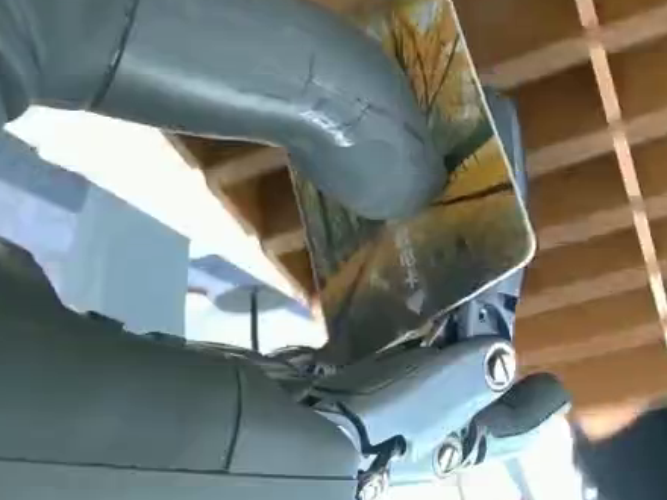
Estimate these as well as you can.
Input: point [619, 496] further from lens than point [188, 205]
(Y/N)
Output: Y
Input: What depth would a depth sensor at the camera report for point [137, 158]? Report lengths in millimeters. Roughly is fine. Leave out the unit.
Output: 298
Input: what depth is point [291, 256] at
Report lengths in millimeters. Roughly is fine. Leave out the unit.
Output: 201
